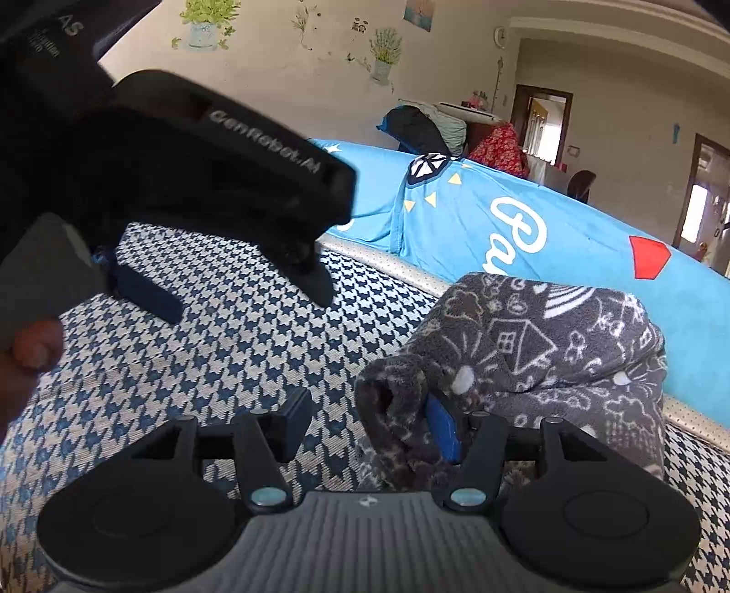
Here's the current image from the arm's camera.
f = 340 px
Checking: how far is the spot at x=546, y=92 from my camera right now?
332.4 centimetres.
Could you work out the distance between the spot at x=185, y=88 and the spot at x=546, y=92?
500.2 centimetres.
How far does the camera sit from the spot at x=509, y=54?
255.2 centimetres.
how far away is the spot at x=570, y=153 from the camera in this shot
340.6 centimetres.
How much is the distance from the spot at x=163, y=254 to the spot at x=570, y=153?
459.8 centimetres.
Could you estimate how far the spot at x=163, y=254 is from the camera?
43.9 centimetres.
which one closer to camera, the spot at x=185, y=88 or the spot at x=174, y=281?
The spot at x=185, y=88.
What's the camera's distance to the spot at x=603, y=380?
17.1 centimetres.
